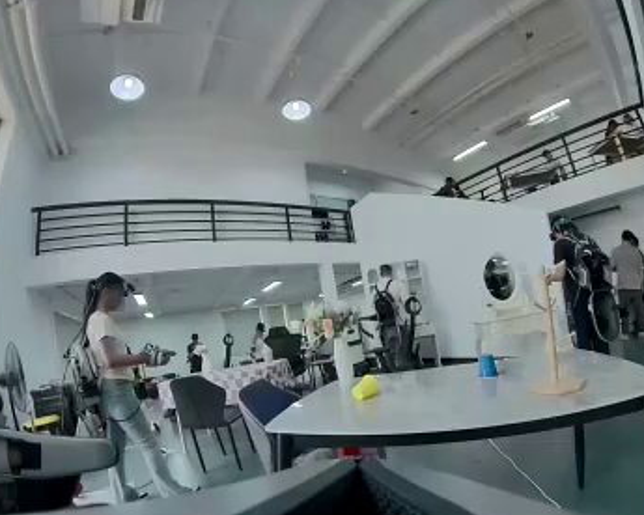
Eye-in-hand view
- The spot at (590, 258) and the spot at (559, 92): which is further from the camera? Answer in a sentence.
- Measured from the camera, the farther of the spot at (590, 258) and the spot at (559, 92) is the spot at (559, 92).
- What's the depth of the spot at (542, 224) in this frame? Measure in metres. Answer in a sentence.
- Along the camera's viewing axis, the spot at (542, 224) is 3.09 m out.
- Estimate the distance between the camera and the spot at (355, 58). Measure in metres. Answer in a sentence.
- The distance from the camera to the spot at (355, 58) comes out to 5.45 m.
